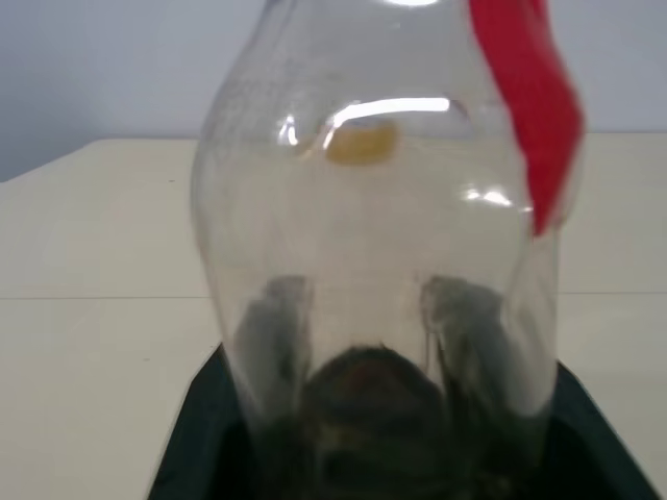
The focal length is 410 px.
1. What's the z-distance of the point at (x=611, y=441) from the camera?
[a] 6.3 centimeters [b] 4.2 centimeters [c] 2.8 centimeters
a
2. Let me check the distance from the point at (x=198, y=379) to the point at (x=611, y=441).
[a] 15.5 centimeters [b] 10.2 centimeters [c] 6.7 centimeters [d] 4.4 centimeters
c
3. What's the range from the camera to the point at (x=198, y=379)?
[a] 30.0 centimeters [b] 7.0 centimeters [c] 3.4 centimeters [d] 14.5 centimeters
b
